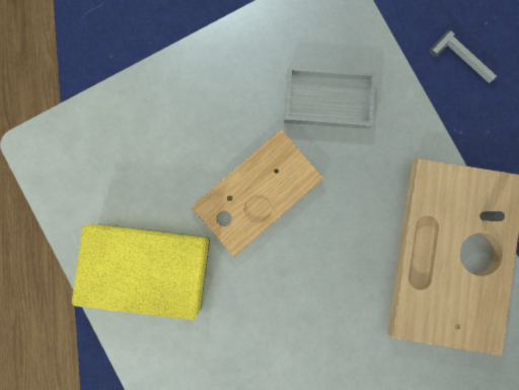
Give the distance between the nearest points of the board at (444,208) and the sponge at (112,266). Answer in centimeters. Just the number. 17.4
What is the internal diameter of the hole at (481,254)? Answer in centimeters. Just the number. 3.9
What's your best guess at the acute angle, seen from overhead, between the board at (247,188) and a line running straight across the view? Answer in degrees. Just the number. 41
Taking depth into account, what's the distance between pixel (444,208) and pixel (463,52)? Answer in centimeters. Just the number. 14.9
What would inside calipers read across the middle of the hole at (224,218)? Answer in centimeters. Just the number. 1.4
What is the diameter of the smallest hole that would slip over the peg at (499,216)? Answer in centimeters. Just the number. 0.9
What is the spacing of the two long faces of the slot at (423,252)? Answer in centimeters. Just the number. 2.1
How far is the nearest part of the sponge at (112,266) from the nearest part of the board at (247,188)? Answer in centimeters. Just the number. 0.7
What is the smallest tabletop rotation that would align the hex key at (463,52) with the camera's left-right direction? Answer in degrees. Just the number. 43
